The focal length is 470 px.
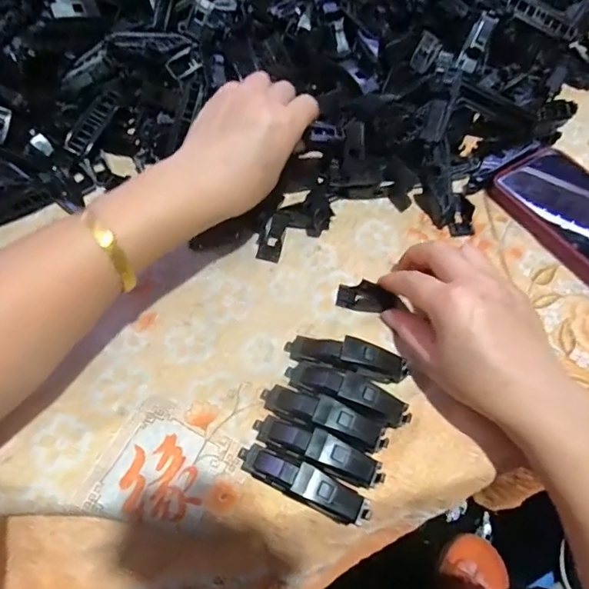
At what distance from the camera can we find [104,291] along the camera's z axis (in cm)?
27.9

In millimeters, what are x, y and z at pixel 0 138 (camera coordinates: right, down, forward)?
(-264, -141, 423)

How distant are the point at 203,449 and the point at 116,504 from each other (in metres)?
0.059

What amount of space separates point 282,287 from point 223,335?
0.058m

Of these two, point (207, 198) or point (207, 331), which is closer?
point (207, 198)

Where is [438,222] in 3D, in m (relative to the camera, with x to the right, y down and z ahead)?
(0.115, -0.058, 0.377)

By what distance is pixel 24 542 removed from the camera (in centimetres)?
33.0

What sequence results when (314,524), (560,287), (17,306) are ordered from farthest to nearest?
1. (560,287)
2. (314,524)
3. (17,306)

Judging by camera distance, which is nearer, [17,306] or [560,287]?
[17,306]

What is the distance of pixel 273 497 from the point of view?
0.928 feet

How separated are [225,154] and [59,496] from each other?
9.17 inches

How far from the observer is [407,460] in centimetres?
29.1

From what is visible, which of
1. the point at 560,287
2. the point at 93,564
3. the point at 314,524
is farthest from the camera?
the point at 560,287

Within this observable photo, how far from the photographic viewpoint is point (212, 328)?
1.115 ft

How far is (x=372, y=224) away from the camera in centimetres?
38.6

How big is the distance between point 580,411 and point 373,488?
123 millimetres

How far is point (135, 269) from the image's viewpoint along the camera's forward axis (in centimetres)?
28.8

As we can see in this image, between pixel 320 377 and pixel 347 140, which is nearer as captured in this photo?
pixel 320 377

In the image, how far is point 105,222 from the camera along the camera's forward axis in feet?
0.900

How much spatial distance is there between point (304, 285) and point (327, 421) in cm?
11.1

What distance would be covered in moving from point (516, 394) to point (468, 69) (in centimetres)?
29.2

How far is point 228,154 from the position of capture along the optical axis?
297 mm

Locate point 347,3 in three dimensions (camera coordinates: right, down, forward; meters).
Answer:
(0.049, -0.272, 0.440)
